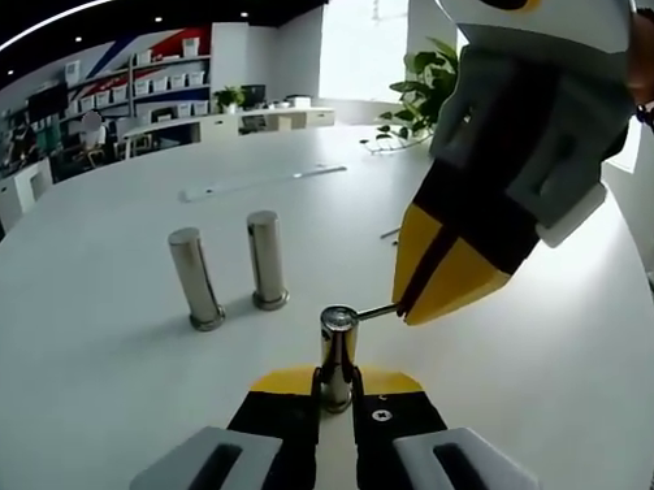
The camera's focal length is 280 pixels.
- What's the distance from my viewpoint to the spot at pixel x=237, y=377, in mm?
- 136 mm.
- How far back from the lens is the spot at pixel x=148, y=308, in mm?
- 174 mm.
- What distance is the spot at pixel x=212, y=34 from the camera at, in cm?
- 360.6 cm.
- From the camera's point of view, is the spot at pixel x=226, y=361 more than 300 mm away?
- No.
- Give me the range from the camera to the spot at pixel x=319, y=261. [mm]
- 239 mm.
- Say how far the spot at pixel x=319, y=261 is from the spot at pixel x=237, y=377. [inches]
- 5.0 in.
